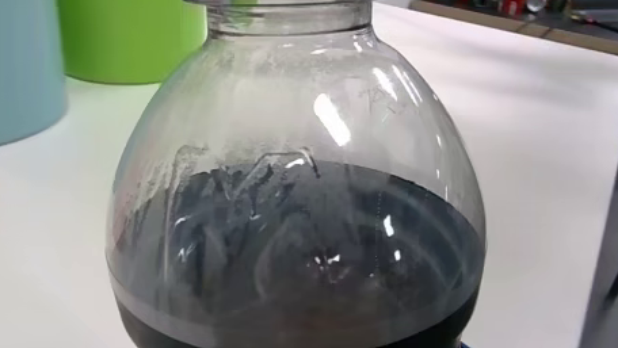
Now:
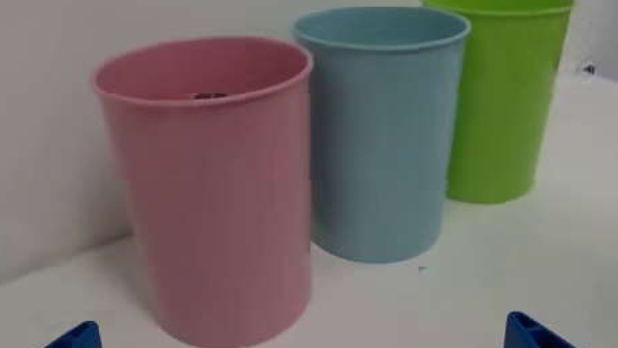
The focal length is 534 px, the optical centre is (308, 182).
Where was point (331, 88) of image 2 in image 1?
out of view
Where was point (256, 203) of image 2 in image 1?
out of view
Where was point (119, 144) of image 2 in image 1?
out of view
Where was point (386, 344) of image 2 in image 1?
out of view
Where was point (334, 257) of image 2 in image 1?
out of view
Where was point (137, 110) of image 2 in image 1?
out of view
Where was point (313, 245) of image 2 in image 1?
out of view
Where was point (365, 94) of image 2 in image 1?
out of view
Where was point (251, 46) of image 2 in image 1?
out of view
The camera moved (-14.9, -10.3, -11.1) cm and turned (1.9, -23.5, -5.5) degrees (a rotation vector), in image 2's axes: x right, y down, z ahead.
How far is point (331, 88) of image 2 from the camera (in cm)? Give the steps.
In image 1: out of view, so can't triangulate
Depth by eye ≈ 45.7 cm
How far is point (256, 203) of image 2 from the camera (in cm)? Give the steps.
In image 1: out of view, so can't triangulate
Depth by eye ≈ 38.8 cm
